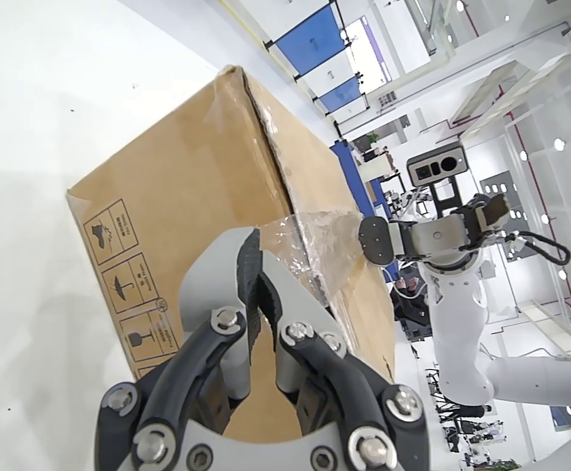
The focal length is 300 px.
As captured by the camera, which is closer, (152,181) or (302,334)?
(302,334)

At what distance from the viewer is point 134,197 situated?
0.184 m

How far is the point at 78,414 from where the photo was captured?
6.38 inches

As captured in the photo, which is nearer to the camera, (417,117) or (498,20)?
(498,20)

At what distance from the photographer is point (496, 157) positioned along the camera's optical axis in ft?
23.850

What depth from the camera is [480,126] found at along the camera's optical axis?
707.9cm

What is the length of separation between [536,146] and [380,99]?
3578 mm

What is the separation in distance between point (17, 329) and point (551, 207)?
898.1 cm

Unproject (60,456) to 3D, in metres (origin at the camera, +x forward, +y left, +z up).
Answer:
(0.144, 0.130, -0.128)

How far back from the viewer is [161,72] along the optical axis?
405 millimetres

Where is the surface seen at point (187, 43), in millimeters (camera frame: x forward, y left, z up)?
(2191, 729, 1438)

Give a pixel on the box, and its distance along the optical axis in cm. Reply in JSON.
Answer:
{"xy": [197, 182], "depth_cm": 16.9}

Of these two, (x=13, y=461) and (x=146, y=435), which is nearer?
(x=146, y=435)

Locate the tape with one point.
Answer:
(315, 244)

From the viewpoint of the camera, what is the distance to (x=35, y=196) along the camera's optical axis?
0.623 feet

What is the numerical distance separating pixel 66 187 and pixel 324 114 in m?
7.311

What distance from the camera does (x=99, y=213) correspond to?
0.196m

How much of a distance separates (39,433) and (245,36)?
4417 millimetres

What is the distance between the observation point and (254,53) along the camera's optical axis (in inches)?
148.02
